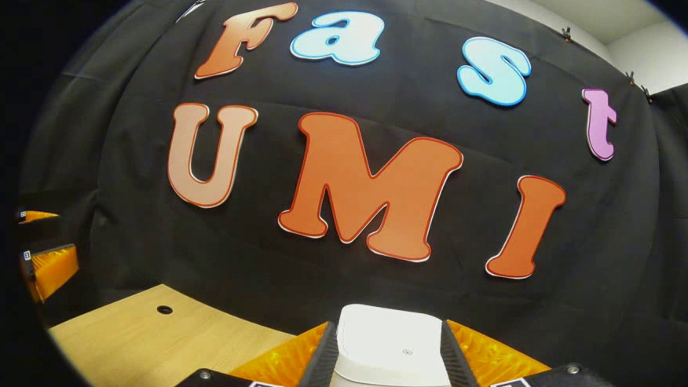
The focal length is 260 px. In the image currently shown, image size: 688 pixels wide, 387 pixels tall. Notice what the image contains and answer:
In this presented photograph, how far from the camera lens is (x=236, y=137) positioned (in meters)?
0.547

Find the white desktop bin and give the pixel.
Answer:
(389, 379)

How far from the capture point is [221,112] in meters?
0.547

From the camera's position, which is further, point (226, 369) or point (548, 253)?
point (548, 253)

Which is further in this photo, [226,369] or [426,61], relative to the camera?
[426,61]

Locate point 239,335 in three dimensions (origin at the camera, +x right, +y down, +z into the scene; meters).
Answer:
(-0.302, 0.414, 0.530)

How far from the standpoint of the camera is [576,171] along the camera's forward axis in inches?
17.59

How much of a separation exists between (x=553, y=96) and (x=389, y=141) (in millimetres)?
484

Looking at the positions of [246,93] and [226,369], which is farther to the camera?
[246,93]

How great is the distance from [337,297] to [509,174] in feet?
1.724

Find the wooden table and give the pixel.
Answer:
[132,339]

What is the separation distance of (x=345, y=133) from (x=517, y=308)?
2.225ft

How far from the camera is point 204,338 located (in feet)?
1.523

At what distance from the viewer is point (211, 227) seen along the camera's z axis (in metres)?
0.587

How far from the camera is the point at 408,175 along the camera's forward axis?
509mm

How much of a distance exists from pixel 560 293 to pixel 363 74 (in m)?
0.855

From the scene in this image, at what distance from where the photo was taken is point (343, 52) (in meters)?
0.513

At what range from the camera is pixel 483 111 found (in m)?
0.481

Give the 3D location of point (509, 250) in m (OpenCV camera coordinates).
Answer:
(0.393, 0.150, 0.492)
